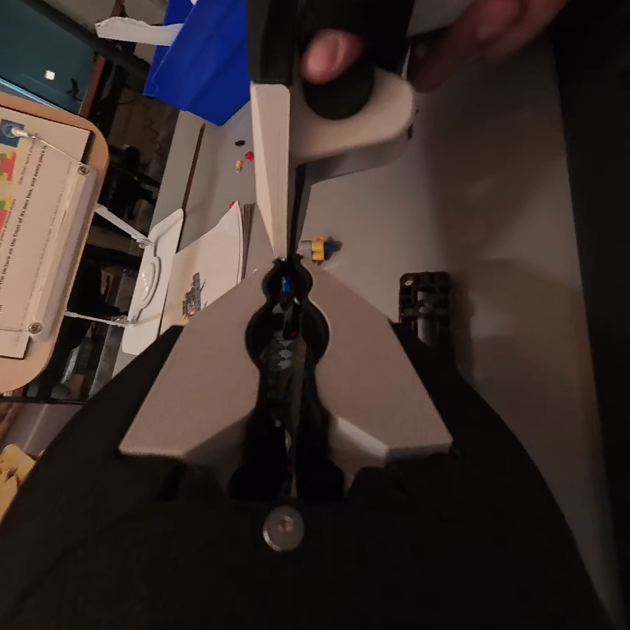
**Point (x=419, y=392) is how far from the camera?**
3.1in

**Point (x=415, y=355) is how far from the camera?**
3.5in

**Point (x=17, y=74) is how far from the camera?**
117.1in

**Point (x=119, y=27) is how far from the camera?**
11.6in

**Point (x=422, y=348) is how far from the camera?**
3.6in

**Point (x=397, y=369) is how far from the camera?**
3.3in

